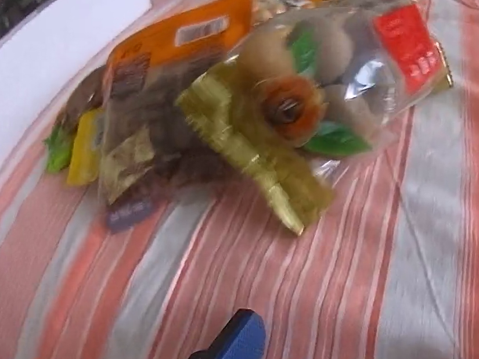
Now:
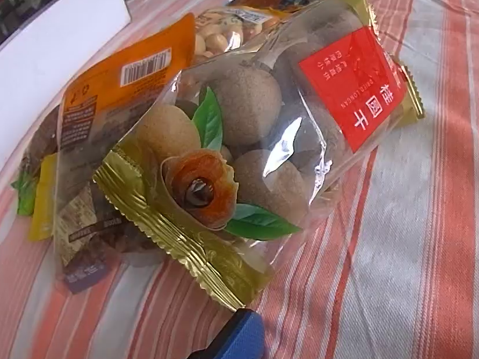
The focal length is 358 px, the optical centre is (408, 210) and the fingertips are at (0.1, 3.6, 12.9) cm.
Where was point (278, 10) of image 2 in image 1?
out of view
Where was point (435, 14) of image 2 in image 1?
[452, 8]
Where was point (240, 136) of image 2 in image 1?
[324, 71]
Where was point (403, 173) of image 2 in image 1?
[438, 128]
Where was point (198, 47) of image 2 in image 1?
[253, 16]
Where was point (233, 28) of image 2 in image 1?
[277, 7]
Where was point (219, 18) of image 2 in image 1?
out of view
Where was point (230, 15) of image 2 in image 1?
out of view
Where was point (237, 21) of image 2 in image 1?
[279, 1]
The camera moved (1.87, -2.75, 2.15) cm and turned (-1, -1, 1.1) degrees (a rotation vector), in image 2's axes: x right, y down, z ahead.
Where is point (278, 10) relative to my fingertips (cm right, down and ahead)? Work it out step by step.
In image 1: out of view, so can't triangulate
Estimated depth ≈ 21.3 cm
Right of the camera ≈ -9.2 cm
Down from the camera ≈ -14.2 cm
From the fingertips = (right, down, depth) - fingertips = (-9.2, -14.2, 21.3) - (0.1, 3.6, 12.9) = (-9.3, -17.8, 8.4) cm
Between the fingers? no
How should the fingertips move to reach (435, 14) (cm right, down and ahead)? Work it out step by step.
In image 1: (452, 8)
Lens distortion: too large to triangulate
Estimated depth ≈ 24.6 cm
Right of the camera ≈ 2.0 cm
Down from the camera ≈ -15.1 cm
From the fingertips = (right, down, depth) - fingertips = (2.0, -15.1, 24.6) - (0.1, 3.6, 12.9) = (1.9, -18.7, 11.7) cm
Between the fingers? no
